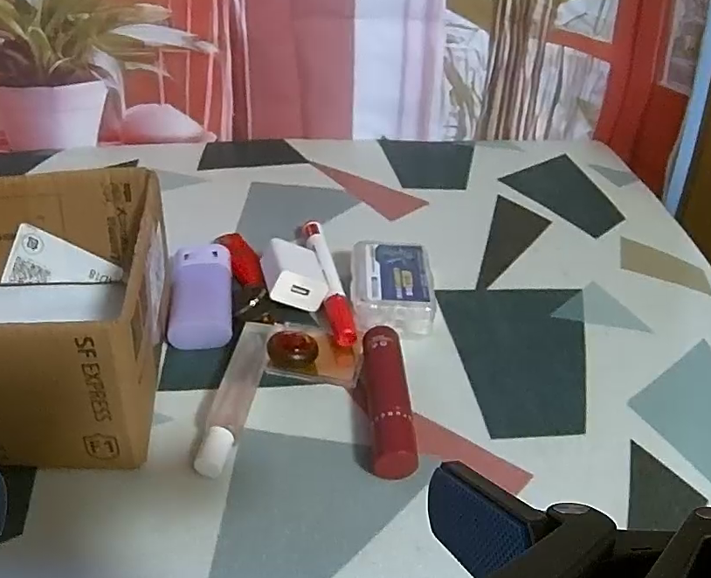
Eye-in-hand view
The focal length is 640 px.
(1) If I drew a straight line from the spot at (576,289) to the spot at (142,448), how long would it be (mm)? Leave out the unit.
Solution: 344
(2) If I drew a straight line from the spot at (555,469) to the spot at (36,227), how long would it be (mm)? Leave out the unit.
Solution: 357
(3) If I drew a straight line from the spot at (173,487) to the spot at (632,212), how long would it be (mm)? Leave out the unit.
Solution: 498
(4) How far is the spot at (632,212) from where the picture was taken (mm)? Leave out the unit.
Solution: 604
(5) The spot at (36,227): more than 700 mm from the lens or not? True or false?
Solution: False.
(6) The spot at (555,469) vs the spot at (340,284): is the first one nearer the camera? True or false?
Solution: True.
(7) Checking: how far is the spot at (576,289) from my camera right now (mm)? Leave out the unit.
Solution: 496
